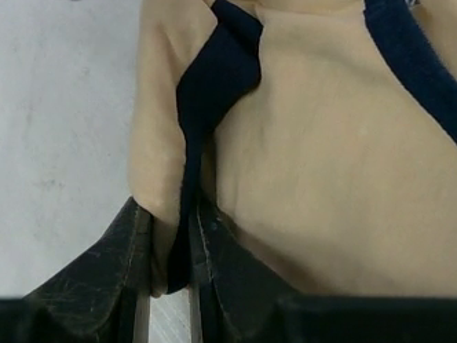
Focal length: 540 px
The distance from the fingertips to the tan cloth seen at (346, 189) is 2.0 inches.
